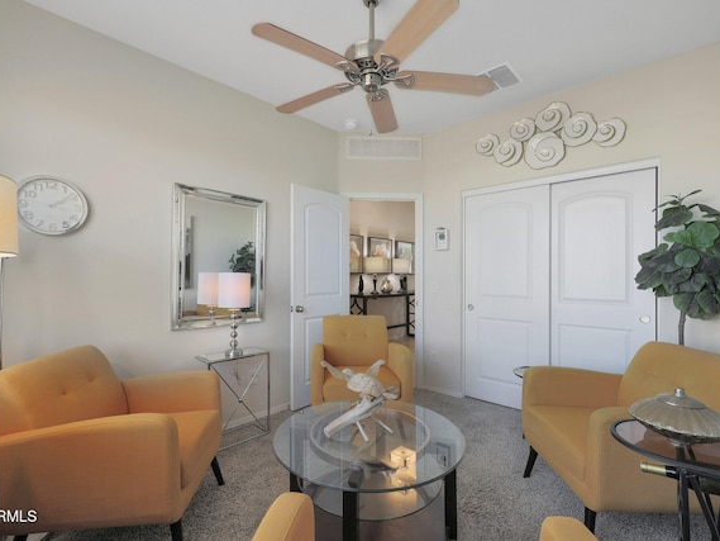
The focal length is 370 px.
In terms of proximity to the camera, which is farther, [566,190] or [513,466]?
[566,190]

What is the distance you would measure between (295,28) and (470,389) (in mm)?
3379

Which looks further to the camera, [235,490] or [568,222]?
[568,222]

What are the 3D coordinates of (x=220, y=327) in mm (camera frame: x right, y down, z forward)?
(-1119, 456, 2934)

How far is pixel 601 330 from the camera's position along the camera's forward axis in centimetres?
298

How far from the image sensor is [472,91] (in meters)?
1.94

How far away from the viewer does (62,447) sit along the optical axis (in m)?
1.37

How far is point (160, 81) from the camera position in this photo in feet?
8.51

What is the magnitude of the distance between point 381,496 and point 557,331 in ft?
7.11

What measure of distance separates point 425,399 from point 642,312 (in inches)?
75.8

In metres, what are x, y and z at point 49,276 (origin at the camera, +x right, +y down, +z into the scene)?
(-1.79, 0.04, 2.09)

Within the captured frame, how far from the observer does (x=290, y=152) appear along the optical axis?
11.3 feet

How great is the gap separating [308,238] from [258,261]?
53 cm

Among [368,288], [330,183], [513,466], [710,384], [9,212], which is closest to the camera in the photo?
[9,212]

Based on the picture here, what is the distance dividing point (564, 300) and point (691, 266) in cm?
101

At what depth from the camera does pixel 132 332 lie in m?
2.43

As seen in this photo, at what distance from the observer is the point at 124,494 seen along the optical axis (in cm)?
143

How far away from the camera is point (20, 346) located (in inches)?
78.4

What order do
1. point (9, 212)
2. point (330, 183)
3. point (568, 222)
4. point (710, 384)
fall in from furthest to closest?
1. point (330, 183)
2. point (568, 222)
3. point (710, 384)
4. point (9, 212)

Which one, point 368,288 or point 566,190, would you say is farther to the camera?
point 368,288

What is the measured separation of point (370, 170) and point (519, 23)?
6.25 feet

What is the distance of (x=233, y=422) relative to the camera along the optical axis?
9.66ft

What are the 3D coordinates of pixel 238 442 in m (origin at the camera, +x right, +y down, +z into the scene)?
(-0.88, 1.25, 2.66)
